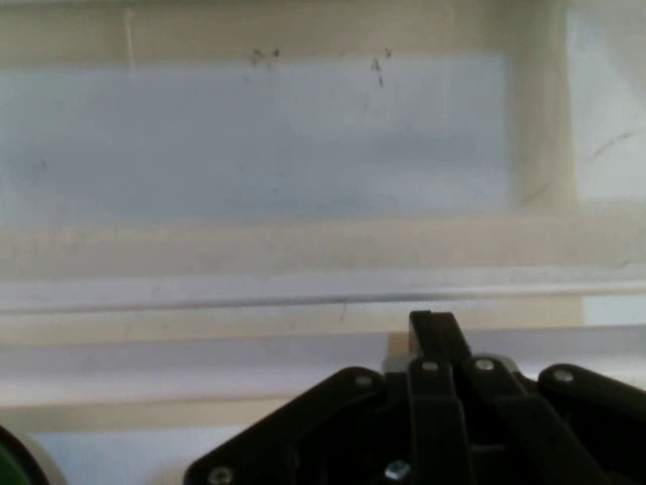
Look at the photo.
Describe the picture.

A black gripper with its fingers together is in front of a scuffed, pale surface with cream bands and horizontal strips, and part of a green object with a dark rim shows in the bottom left corner.

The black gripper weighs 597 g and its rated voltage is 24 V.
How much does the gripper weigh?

The gripper weighs 597 g.

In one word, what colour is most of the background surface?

White

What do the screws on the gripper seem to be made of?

They seem to be made of metal.

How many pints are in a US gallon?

There are 8 US pints in a US gallon.

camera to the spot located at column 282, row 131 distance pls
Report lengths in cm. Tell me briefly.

Roughly 36.5 cm from the viewpoint.

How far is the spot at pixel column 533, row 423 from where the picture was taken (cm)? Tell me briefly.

I'd estimate 10.7 cm.

